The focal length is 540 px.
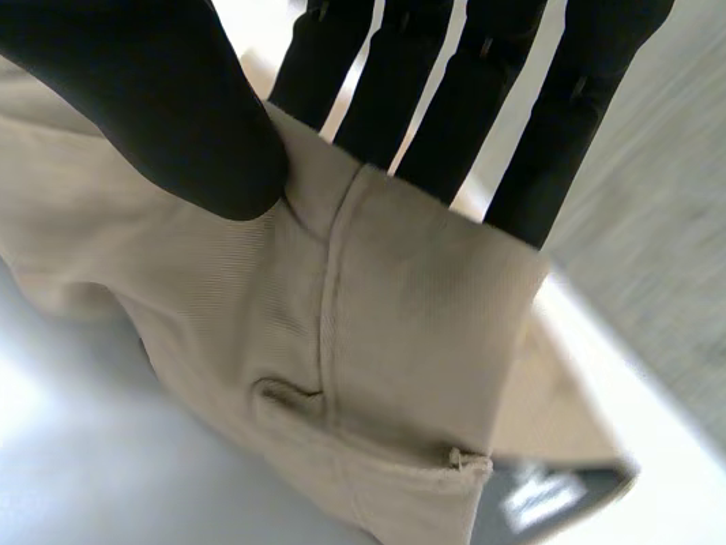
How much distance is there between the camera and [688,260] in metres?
0.546

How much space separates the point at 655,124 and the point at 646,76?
5.2 cm

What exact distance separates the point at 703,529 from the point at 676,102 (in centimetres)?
39.2

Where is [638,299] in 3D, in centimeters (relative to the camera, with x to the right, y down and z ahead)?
(29.3, 2.8, 58.1)

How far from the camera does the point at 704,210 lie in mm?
534

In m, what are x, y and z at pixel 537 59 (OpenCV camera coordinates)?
(0.208, -0.254, 0.631)

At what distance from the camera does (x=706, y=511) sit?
15.57 inches

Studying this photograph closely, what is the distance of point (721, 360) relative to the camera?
0.536 m

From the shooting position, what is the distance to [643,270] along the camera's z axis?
575mm

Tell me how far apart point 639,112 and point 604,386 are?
30.5cm

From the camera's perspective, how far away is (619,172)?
582 mm

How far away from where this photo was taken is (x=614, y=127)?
0.580m

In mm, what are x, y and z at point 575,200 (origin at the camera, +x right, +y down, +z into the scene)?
(242, -82, 616)

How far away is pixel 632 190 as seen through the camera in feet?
1.885

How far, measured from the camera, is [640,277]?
0.577m

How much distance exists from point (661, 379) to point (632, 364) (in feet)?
0.361

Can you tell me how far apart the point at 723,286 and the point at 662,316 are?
6.3 centimetres
